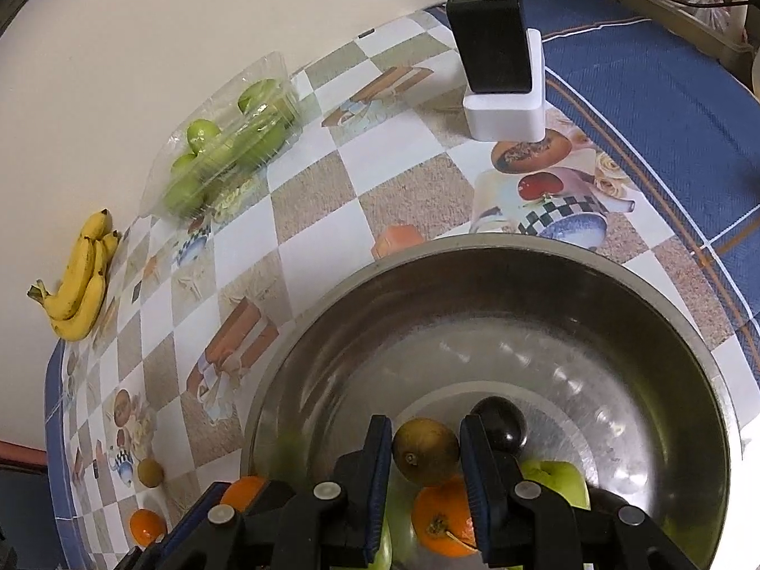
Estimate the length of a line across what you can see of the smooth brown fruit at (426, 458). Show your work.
Real size ≈ 2.6 cm
Edge pixels: (422, 417), (430, 487)
Size in pixels = √((430 - 422)² + (487 - 417)²) = 70 px
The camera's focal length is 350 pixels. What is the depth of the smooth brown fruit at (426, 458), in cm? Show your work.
Depth = focal length × real size / size in pixels = 350 × 2.6 / 70 = 13.0 cm
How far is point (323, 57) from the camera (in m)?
0.294
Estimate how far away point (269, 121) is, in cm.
22.5
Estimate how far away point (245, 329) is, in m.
0.220
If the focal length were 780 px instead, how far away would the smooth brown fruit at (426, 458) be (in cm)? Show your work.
Depth = focal length × real size / size in pixels = 780 × 2.6 / 70 = 29.0 cm
